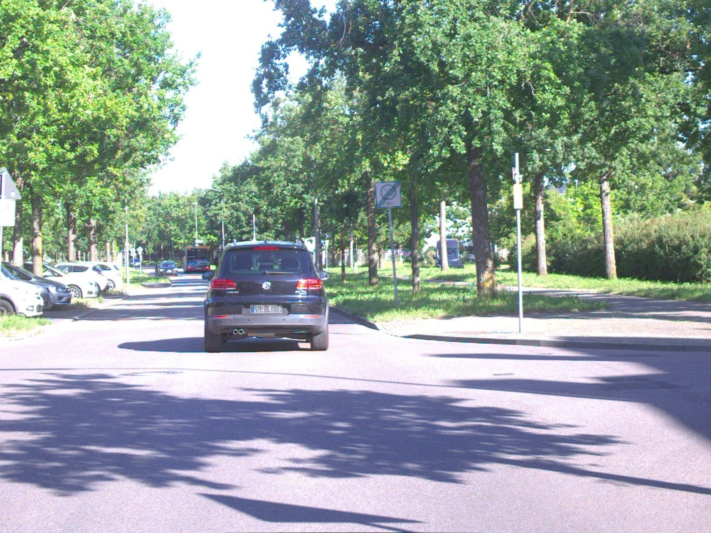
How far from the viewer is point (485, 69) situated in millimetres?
30551

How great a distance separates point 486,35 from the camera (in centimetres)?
2985

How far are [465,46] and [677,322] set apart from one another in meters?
7.02

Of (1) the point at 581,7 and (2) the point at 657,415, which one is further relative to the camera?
(1) the point at 581,7

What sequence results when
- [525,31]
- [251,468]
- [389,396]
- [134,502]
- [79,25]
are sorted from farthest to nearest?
[79,25] > [525,31] > [389,396] > [251,468] > [134,502]

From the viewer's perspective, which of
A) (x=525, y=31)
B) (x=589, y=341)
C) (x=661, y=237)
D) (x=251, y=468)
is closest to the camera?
(x=251, y=468)

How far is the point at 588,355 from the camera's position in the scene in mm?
20595

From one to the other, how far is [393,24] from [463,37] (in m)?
3.90

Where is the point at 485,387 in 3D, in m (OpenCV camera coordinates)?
(1.30, 1.21, 15.26)

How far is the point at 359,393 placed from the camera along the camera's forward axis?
14936 millimetres

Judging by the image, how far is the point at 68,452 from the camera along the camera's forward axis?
11190mm

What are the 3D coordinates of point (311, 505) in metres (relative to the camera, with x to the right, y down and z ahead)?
(-0.25, 1.35, 8.68)

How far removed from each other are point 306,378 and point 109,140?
4074 cm

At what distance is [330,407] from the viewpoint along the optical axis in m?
13.6

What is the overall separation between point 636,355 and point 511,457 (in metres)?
9.84

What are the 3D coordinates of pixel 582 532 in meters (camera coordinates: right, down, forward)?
(1.16, 1.36, 7.82)

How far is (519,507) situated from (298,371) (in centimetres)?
952

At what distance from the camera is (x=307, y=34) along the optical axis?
35.2 meters

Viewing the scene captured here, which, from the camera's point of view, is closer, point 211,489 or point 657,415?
point 211,489

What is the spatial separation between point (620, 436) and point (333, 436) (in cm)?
216

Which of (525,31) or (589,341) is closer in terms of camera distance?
(589,341)

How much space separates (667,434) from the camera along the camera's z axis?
11.6 metres

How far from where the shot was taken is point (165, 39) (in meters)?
48.0
